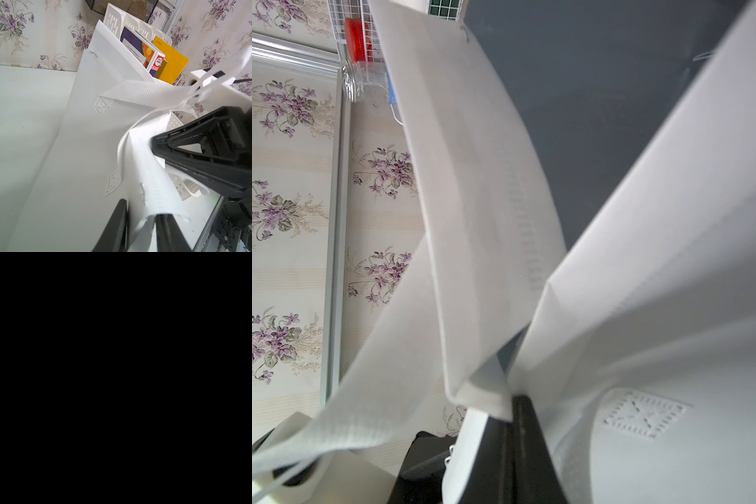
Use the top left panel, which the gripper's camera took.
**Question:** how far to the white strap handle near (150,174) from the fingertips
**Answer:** 22 millimetres

